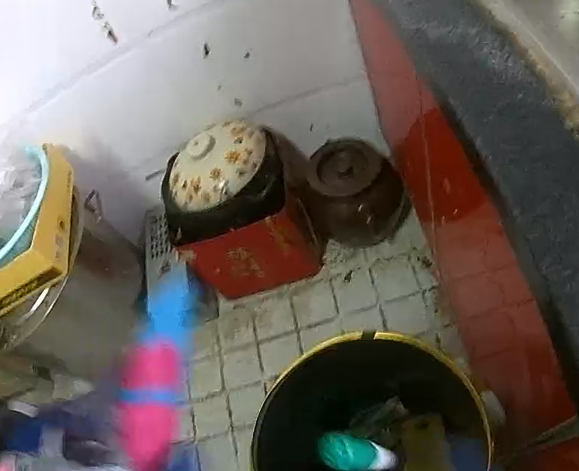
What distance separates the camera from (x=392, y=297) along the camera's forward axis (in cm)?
100.0

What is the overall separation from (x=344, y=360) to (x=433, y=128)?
0.280 metres

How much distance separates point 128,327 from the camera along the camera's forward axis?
3.270 feet

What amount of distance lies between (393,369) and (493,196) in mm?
375

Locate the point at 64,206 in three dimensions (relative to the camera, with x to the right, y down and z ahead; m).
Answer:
(-0.454, -0.076, 0.856)

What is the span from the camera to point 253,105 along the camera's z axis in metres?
0.984

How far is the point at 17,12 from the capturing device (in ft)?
2.175

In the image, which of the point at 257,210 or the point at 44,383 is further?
the point at 44,383

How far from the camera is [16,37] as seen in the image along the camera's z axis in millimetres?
703

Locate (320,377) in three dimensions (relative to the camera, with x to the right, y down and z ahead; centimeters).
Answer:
(3.5, 16.4, 51.1)

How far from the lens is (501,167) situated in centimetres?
20.7

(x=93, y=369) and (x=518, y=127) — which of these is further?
(x=93, y=369)

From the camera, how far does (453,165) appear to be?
1.426ft

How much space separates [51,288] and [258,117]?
56.5cm

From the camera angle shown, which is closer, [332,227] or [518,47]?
[518,47]

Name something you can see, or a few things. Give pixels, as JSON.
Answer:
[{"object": "wrapper", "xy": [154, 402]}, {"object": "tube", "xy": [355, 452]}]

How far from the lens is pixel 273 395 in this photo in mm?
452

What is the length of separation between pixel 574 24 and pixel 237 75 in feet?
2.093
